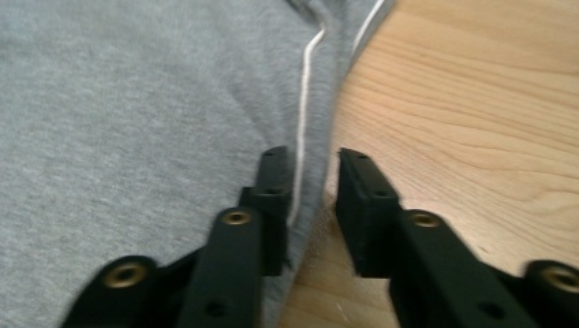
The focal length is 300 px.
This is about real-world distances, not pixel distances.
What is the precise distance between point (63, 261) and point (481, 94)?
18.3 centimetres

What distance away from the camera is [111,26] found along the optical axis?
15.5 cm

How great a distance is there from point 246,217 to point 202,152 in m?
0.05

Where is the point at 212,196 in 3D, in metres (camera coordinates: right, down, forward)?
(-0.026, 0.011, 0.099)

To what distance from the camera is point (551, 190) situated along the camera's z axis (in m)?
0.12

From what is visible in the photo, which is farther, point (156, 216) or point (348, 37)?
point (348, 37)

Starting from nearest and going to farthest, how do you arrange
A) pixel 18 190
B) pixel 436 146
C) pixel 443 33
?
pixel 18 190, pixel 436 146, pixel 443 33

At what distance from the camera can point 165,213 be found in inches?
3.81

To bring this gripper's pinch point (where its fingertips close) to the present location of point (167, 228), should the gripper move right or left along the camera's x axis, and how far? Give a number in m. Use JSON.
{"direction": "left", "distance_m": 0.048}

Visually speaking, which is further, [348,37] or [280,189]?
[348,37]

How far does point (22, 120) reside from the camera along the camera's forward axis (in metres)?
0.12

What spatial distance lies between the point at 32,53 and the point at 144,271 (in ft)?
0.49

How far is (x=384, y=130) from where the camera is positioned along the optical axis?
5.18 inches

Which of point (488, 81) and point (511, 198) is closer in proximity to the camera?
point (511, 198)

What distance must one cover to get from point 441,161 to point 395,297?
7.3 cm

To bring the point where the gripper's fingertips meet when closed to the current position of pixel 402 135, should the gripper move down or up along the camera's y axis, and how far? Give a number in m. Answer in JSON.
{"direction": "up", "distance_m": 0.019}

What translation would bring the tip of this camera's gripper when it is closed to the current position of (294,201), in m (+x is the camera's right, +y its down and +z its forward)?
(-0.007, 0.006, -0.015)

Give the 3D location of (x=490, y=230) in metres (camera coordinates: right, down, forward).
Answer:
(0.077, 0.025, 0.113)

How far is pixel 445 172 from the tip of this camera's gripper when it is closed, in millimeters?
57

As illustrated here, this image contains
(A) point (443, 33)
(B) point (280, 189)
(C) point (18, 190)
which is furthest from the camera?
(A) point (443, 33)

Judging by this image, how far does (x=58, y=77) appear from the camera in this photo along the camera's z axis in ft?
0.44

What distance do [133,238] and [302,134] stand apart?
67 mm

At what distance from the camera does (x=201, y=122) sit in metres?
0.12

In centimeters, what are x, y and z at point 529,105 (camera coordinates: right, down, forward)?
(11.1, -2.7, 13.6)

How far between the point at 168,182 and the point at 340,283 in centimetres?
7.0

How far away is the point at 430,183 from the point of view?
0.12 metres

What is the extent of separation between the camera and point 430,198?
11.8 centimetres
